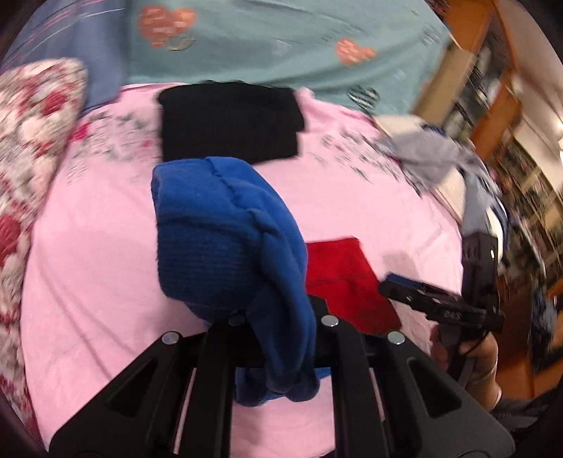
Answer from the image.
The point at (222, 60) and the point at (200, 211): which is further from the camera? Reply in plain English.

Comparing how far the point at (222, 60) and the point at (200, 211) are from the camera, the farther is the point at (222, 60).

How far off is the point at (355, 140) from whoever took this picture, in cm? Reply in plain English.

The point at (355, 140) is at a depth of 59.3cm.

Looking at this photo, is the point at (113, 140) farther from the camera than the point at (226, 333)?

yes

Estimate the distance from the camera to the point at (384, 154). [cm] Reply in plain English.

The z-distance from the camera to the point at (384, 154) is 62.7cm.

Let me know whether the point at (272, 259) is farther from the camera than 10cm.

no

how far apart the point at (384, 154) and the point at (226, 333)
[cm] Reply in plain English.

distance from the point at (384, 154) to the point at (226, 333) is roughly 71.4cm

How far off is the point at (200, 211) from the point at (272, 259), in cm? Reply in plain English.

The straight-line distance between the point at (272, 259) and the point at (200, 211) is 2.9cm.

